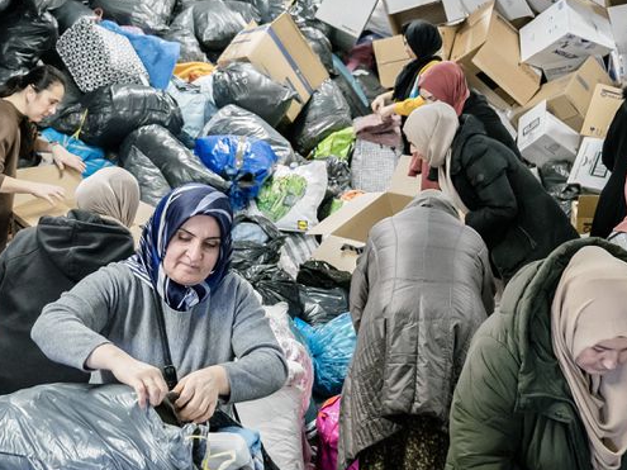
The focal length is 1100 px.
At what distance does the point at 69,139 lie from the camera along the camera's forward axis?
203 inches

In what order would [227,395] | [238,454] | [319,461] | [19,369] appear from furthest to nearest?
1. [319,461]
2. [19,369]
3. [227,395]
4. [238,454]

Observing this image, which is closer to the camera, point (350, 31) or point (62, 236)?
point (62, 236)

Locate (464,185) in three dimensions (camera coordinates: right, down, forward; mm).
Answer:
(449, -151, 3328)

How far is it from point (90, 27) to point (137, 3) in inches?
48.2

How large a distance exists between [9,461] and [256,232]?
3031 millimetres

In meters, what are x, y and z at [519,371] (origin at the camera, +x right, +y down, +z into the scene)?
(0.37, 0.24, 2.01)

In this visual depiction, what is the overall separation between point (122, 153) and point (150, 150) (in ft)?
0.49

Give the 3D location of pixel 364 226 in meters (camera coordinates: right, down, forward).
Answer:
(0.20, -0.04, 4.42)

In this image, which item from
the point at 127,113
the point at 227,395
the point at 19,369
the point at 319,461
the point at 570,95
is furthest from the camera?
the point at 570,95

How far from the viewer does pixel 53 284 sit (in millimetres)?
2503

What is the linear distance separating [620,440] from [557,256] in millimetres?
346

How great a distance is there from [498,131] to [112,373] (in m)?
2.20

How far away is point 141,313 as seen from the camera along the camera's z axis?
2068mm

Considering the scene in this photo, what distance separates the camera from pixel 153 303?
207 centimetres

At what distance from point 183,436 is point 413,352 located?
1.08 m

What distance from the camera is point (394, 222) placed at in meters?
2.77

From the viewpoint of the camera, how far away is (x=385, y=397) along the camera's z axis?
261 cm

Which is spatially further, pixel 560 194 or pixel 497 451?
pixel 560 194

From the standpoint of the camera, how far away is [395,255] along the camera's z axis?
2.68 metres

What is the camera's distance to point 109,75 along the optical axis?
5.33 m

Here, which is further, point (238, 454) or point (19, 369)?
point (19, 369)

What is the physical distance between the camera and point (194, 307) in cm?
206
